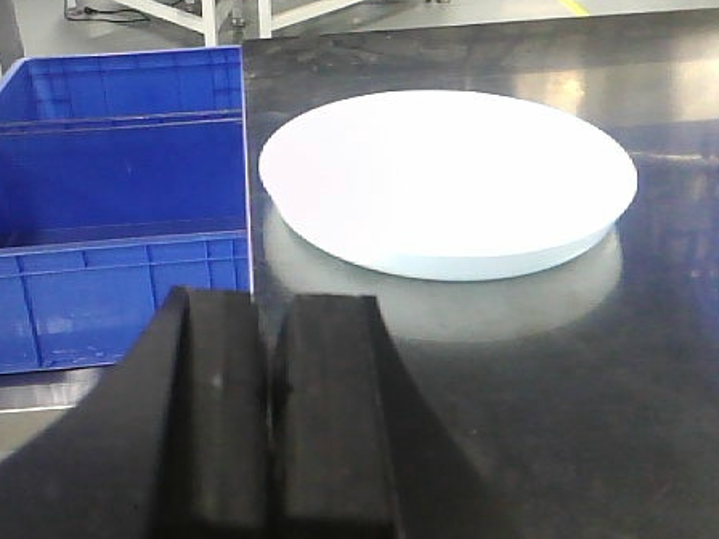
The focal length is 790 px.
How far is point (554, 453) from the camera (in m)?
0.258
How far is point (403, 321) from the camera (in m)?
0.321
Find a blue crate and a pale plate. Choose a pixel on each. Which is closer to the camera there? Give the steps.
Blue crate: at (66, 279), depth ≈ 88.1 cm
Pale plate: at (454, 186), depth ≈ 41.5 cm
Comparison: 41.5 < 88.1
Closer to the camera: pale plate
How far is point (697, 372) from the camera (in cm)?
28.6
